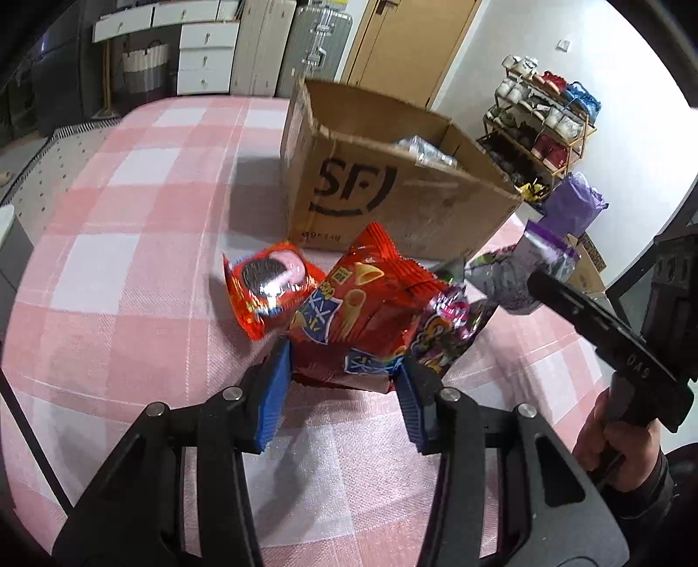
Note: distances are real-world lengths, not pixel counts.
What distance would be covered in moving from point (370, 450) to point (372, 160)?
0.186 meters

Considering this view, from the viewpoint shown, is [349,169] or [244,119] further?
[244,119]

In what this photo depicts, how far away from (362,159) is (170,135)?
30.6cm

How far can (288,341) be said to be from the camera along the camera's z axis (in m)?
0.111

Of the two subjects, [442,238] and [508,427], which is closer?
[508,427]

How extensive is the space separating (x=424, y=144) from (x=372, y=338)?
0.261 m

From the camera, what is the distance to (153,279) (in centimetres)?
16.7

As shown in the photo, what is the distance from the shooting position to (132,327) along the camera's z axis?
5.56 inches

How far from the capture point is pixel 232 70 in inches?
47.54

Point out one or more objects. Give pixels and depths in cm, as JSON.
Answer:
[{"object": "cardboard box", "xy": [406, 196], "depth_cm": 19.1}, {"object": "cookie pack", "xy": [266, 288], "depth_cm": 16.3}, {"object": "red chip bag", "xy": [358, 314], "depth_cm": 9.6}, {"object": "checked tablecloth", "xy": [131, 244], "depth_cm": 17.6}, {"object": "colourful candy bag", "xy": [449, 327], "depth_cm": 15.6}]

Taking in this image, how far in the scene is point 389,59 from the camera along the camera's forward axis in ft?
5.914

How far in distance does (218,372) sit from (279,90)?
1856 millimetres

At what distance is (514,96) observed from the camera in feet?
3.897

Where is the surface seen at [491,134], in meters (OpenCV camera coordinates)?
(1.129, -1.062, 1.608)

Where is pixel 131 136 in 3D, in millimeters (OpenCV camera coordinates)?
(-310, -201, 262)

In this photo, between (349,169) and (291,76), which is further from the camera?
(291,76)

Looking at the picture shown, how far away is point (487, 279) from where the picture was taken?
0.176 m

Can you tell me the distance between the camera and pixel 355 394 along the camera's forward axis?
0.546ft
